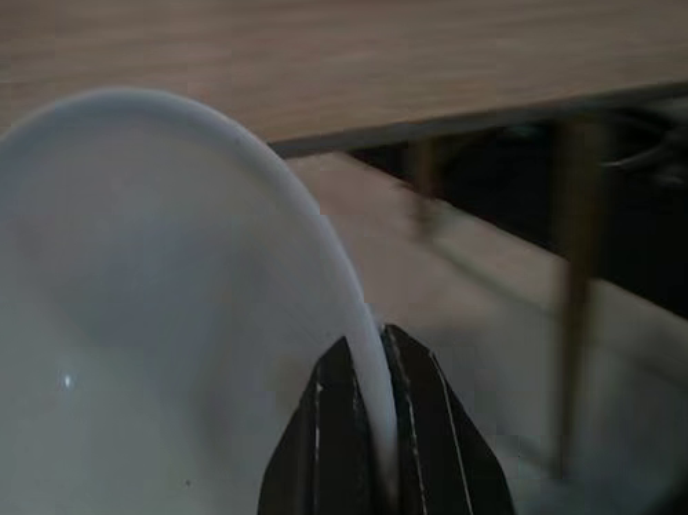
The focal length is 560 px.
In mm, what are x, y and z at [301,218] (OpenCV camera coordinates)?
(-7, -7, 94)

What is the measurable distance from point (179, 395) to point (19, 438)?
0.05 m

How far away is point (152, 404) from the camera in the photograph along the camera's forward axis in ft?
0.44

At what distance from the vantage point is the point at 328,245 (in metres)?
0.09

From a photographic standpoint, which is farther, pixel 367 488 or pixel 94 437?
pixel 94 437

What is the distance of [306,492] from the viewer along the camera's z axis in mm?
68

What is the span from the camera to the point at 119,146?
123 mm

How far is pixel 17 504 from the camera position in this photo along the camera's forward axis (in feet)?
0.45

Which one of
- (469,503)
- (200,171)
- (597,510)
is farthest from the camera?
(597,510)

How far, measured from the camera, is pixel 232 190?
0.361 feet

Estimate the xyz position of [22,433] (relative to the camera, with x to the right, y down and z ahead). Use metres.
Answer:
(-0.084, 0.046, 0.142)

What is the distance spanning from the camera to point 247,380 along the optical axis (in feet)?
0.38

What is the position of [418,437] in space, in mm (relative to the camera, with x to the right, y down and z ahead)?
(10, 24, 73)

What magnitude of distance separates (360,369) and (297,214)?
2.9 cm

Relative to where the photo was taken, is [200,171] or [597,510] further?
[597,510]

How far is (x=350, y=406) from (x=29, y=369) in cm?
10.6

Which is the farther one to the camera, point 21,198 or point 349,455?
point 21,198

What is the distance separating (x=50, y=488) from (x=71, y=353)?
0.115 feet

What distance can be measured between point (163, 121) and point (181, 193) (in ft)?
0.05

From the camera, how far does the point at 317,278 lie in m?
0.10

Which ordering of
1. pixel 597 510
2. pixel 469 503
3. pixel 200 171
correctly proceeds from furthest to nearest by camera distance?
pixel 597 510 → pixel 200 171 → pixel 469 503

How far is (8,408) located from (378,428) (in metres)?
0.11

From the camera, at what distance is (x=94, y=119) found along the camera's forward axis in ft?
0.40
